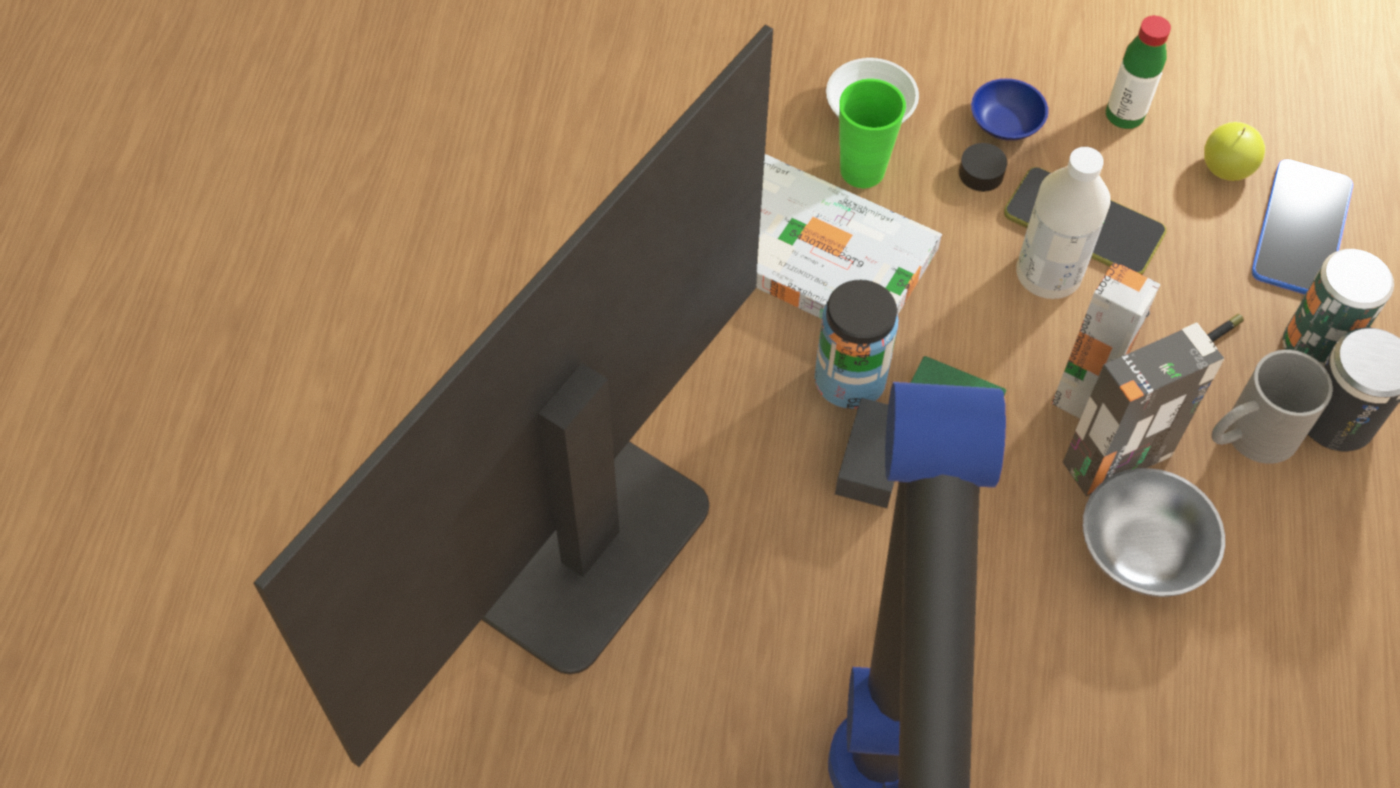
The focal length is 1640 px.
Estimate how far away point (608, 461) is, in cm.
136.3
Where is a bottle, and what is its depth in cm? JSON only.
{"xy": [1139, 74], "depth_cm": 168.0}
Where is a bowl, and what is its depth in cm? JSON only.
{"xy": [1009, 109], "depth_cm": 175.9}
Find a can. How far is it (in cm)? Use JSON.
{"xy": [1359, 389], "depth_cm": 146.4}
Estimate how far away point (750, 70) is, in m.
1.256
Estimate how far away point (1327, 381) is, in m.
1.489
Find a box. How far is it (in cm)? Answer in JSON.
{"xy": [1104, 333], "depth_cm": 144.8}
